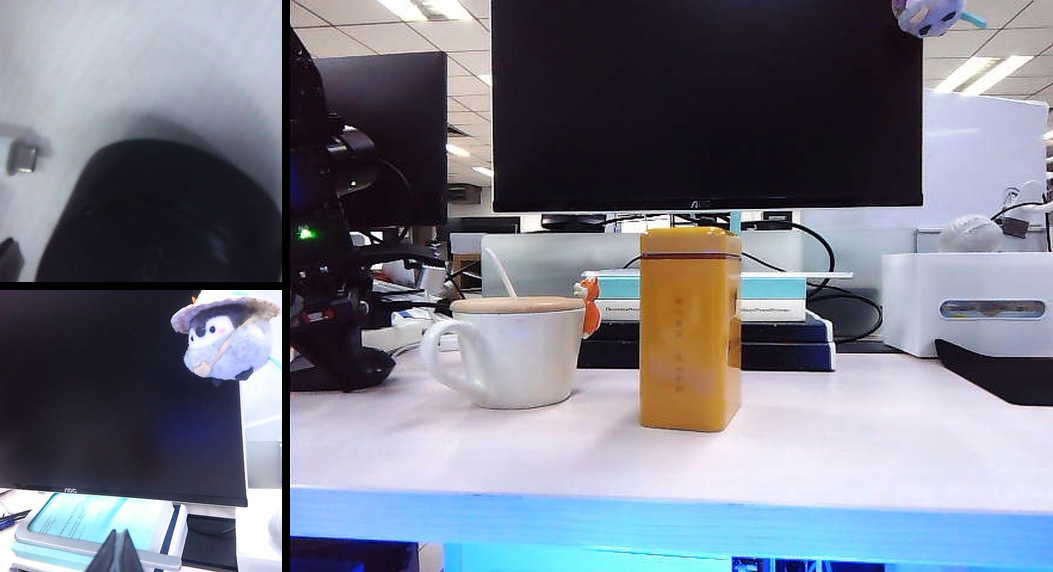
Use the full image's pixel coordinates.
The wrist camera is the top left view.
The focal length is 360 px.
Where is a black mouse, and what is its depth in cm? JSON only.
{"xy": [163, 221], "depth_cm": 7.9}
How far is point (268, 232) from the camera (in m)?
0.089
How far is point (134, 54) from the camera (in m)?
0.102
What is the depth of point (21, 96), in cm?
11.4
